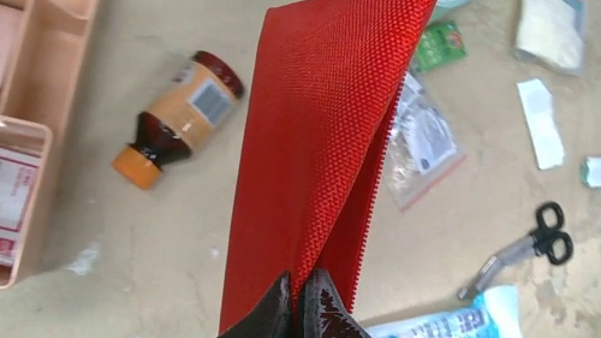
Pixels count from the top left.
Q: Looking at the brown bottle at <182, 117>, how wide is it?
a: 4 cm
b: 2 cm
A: a
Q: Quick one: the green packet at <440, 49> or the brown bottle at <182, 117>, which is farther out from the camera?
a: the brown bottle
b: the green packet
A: b
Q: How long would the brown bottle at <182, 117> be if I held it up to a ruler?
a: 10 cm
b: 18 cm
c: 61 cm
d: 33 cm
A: a
